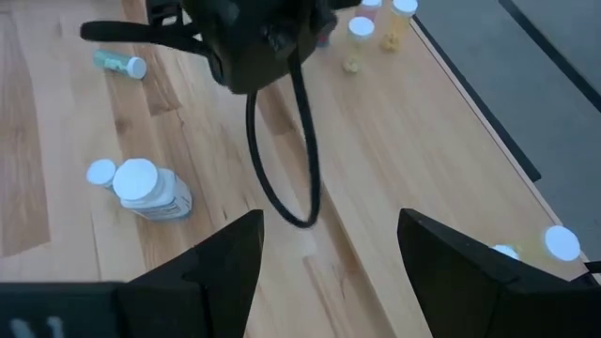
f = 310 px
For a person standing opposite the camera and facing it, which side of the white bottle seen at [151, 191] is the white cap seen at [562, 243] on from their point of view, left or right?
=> Left.
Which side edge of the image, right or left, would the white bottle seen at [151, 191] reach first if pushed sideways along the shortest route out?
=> Left.
